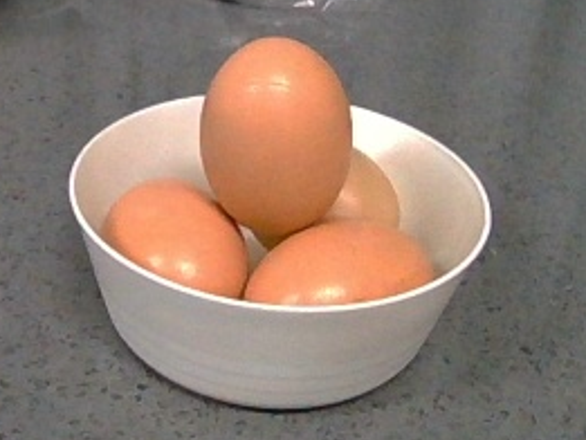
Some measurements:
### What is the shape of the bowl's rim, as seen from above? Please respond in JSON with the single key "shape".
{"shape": "round"}

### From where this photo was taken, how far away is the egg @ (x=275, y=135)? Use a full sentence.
The distance between the lens and the egg @ (x=275, y=135) is 23 centimeters.

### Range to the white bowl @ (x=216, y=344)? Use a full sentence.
The estimated depth of the white bowl @ (x=216, y=344) from the camera is 23 centimeters.

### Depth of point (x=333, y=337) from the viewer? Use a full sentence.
The camera is separated from point (x=333, y=337) by 22 centimeters.

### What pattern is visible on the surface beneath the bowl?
Small dark speckles.

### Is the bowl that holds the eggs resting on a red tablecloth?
No, on a grey speckled surface.

